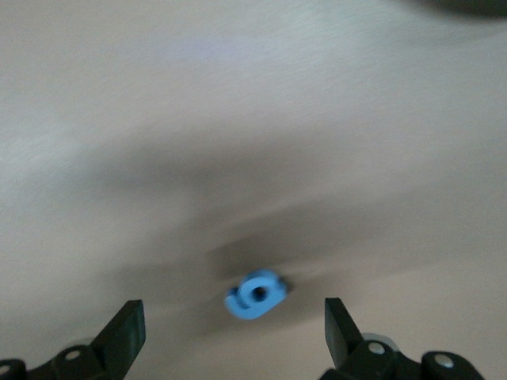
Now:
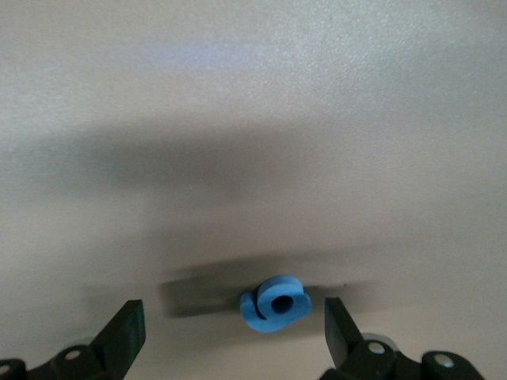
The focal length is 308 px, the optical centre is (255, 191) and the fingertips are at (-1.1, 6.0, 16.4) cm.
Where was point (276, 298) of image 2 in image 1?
[256, 289]
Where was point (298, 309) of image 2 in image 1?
[274, 297]
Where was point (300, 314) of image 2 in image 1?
[277, 301]
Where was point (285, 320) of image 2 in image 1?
[264, 307]
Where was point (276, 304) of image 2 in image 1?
[256, 294]
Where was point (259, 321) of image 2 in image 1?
[241, 310]
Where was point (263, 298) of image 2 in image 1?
[242, 290]
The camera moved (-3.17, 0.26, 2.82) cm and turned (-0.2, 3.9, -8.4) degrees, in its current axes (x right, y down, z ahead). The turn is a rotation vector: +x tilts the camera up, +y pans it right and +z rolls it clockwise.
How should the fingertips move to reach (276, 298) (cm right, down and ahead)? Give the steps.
In image 1: (256, 289)
Lens distortion: small
Corrected for the turn = (256, 289) rotated by (0.2, -3.9, 8.4) degrees = (221, 286)
Disparity in x = 221 - 276 = -55 px
Pixels from centre = 221 - 255 = -34 px
Depth = (focal length * move right - pixels from centre * move ahead) / disparity = (308 * (-3.17) - (-34) * 2.82) / (-55) = (-976.36 - (-95.88)) / (-55) = -880.48 / (-55) = 16.0 cm
Right of the camera = (x - centre x) * depth / focal length = (276 - 255) * 16.0 / 308 = 1.1 cm
Down from the camera = (y - centre y) * depth / focal length = (298 - 191) * 16.0 / 308 = 5.6 cm
From the fingertips = (right, down, depth) - fingertips = (1.1, 5.6, 16.0) - (-1.1, 6.0, 16.4) = (2.2, -0.4, -0.4) cm
Between the fingers? maybe
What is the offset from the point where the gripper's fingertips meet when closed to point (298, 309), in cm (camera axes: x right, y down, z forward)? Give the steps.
In image 1: (274, 297)
Lens distortion: small
Corrected for the turn = (274, 297) rotated by (0.2, -3.9, 8.4) degrees = (237, 296)
Disparity in x = 237 - 298 = -61 px
Pixels from centre = 237 - 255 = -18 px
Depth = (focal length * move right - pixels from centre * move ahead) / disparity = (308 * (-3.17) - (-18) * 2.82) / (-61) = (-976.36 - (-50.76)) / (-61) = -925.6 / (-61) = 15.2 cm
Right of the camera = (x - centre x) * depth / focal length = (298 - 255) * 15.2 / 308 = 2.1 cm
Down from the camera = (y - centre y) * depth / focal length = (309 - 191) * 15.2 / 308 = 5.8 cm
From the fingertips = (right, down, depth) - fingertips = (2.1, 5.8, 15.2) - (-1.1, 6.0, 16.4) = (3.2, -0.2, -1.2) cm
Between the fingers? maybe
